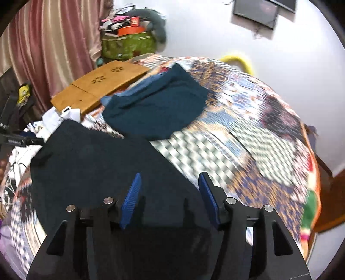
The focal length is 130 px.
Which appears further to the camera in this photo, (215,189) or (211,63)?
(211,63)

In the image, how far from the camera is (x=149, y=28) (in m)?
1.038

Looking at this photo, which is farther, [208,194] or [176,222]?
[176,222]

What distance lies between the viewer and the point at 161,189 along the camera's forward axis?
17.6 cm

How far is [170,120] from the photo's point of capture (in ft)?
1.177

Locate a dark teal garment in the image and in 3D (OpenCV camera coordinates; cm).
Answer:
[157, 107], at (-3.2, -10.4, 38.9)

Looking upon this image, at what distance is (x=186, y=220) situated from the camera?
0.493 feet

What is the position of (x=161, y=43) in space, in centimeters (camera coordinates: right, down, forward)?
(-8.2, -119.5, 128.7)

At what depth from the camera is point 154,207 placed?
0.157 m

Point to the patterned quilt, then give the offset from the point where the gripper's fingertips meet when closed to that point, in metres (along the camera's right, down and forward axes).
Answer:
[248, 140], offset (0.212, -0.043, 0.183)

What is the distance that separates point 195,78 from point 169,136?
36.8 centimetres

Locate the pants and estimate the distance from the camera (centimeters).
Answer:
(97,168), 19.9 centimeters

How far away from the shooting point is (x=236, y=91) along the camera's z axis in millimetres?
488

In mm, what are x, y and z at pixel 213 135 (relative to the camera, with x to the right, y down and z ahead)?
(100, -16, 283)

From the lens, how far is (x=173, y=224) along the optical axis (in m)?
0.144

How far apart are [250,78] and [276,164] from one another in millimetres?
464

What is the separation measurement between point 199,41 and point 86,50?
1253mm

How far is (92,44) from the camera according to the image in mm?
1087

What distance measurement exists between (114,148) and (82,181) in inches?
3.35

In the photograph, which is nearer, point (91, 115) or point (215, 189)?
point (215, 189)
